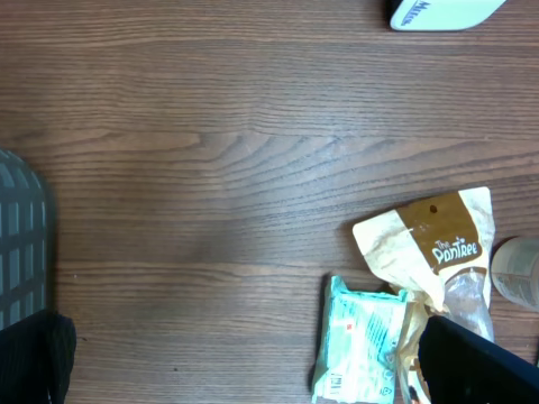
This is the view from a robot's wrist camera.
**State whether the fingertips appear to the right or left of the white barcode scanner in the image.**
left

**Which vertical direction in image space increases the gripper's clearance from the white barcode scanner?**
down

